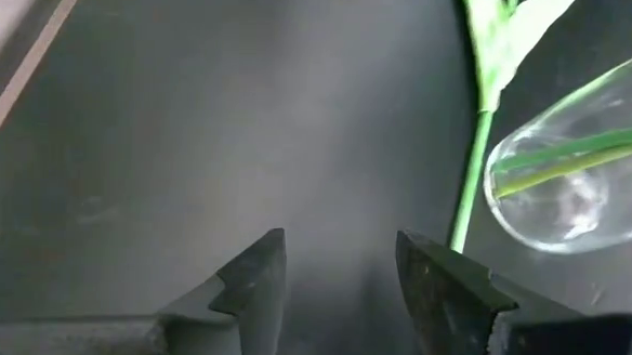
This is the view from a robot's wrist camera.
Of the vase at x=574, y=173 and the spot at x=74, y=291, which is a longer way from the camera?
The spot at x=74, y=291.

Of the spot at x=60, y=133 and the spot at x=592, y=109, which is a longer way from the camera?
The spot at x=60, y=133.

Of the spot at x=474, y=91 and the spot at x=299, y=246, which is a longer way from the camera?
The spot at x=474, y=91.

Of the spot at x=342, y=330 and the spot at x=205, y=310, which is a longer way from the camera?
The spot at x=342, y=330.

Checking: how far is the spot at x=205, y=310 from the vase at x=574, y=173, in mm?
About 130 millimetres, straight-line.

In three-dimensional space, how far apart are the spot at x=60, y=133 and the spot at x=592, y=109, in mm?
Looks like 233 millimetres.

